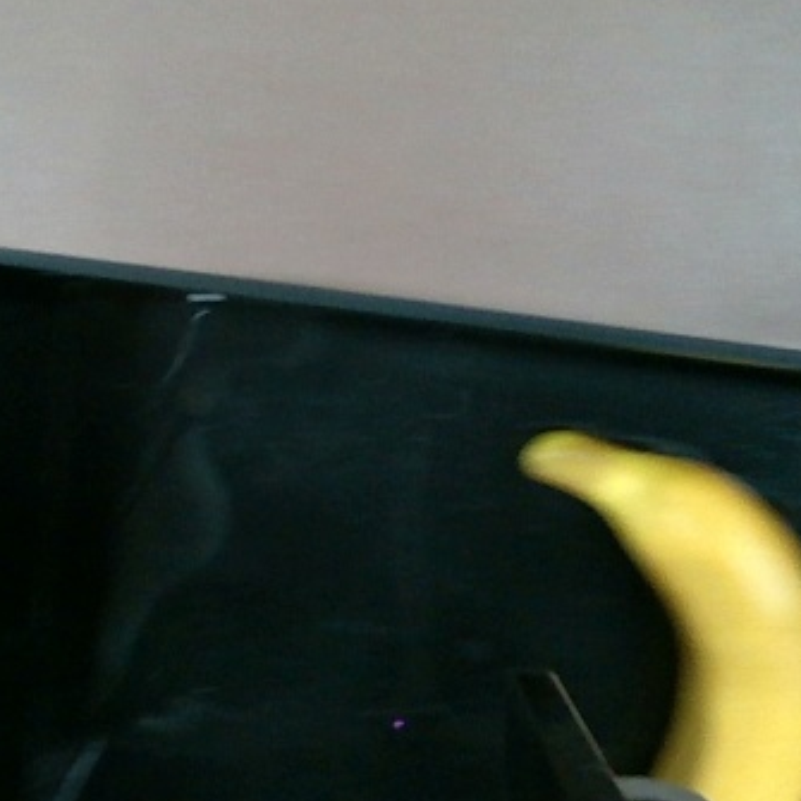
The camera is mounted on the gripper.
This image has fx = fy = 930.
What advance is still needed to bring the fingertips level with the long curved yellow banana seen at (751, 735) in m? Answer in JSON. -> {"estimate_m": 0.092}
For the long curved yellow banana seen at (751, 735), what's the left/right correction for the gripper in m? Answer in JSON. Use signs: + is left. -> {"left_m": -0.141}
